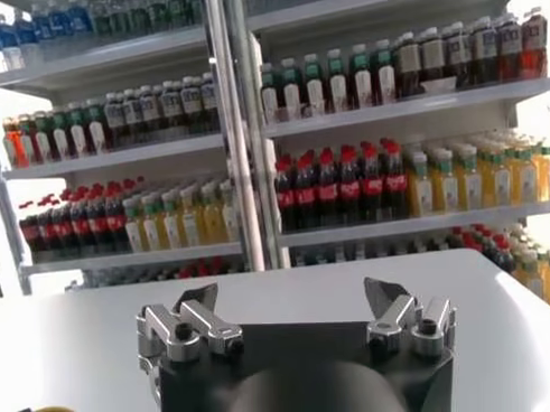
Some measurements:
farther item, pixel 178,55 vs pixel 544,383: Pixel 178,55.
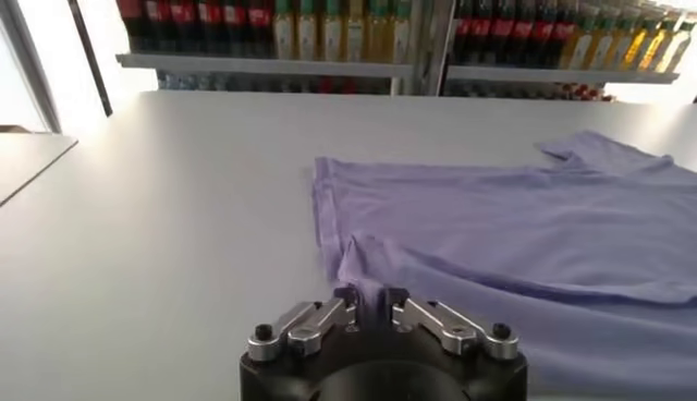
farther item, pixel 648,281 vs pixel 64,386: Pixel 648,281.
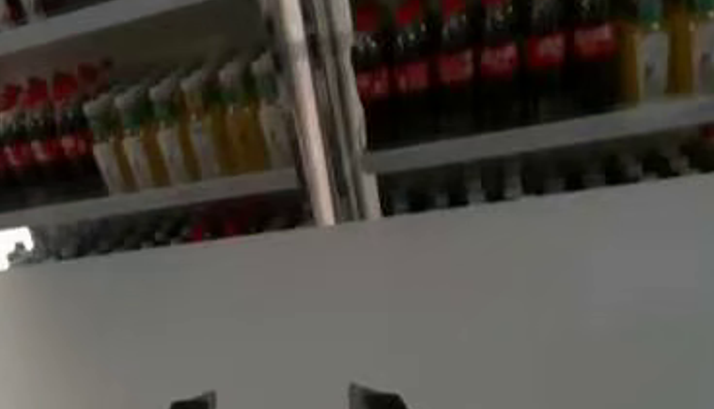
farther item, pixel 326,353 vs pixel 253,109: Pixel 253,109.
